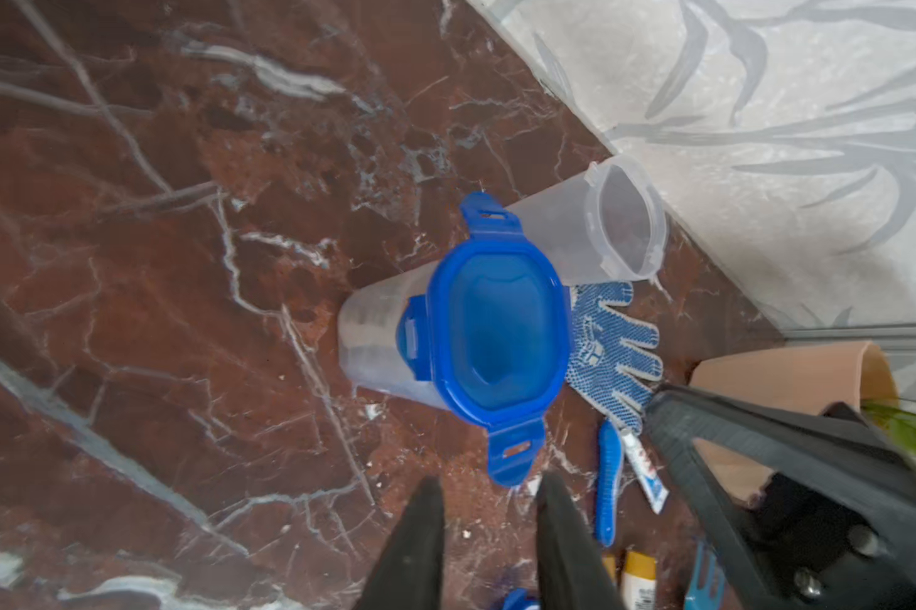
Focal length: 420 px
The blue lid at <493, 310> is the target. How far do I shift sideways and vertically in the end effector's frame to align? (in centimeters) Right by 0.3 cm, down by 2.2 cm.
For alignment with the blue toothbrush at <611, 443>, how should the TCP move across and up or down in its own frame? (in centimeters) Right by 12.6 cm, down by 26.5 cm.
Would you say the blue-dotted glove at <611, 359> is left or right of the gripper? Right.
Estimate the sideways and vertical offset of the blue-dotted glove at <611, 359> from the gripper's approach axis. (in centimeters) Right by 13.4 cm, down by 21.3 cm.
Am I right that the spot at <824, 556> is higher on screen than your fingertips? No.
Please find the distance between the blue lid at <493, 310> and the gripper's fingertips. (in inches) 4.2 in.
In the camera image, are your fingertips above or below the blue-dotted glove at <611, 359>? Below.
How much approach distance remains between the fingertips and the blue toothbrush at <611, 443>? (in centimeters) 24.2 cm.
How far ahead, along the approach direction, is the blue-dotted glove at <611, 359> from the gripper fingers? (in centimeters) 30.2 cm.
